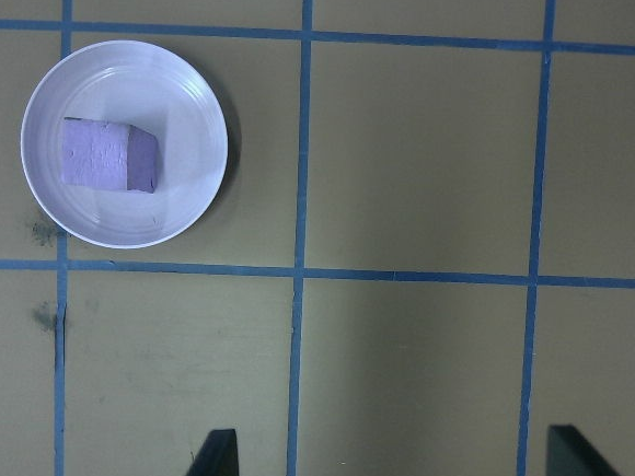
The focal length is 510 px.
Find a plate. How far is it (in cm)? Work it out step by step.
Position in the image: (135, 83)
Edge pixels: (21, 144), (227, 144)
Size in the image = 227 - 21 = 206 px
True size ≈ 19.7 cm
Depth = focal length * true size / size in the image = 510 * 19.7 / 206 = 48.8 cm
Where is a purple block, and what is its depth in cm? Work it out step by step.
Position in the image: (106, 157)
Edge pixels: (107, 189), (111, 123)
Size in the image = sqrt((111 - 107)^2 + (189 - 123)^2) = 66 px
True size ≈ 5.9 cm
Depth = focal length * true size / size in the image = 510 * 5.9 / 66 = 45.6 cm
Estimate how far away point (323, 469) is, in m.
0.526
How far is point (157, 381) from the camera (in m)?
0.520
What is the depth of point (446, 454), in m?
0.527
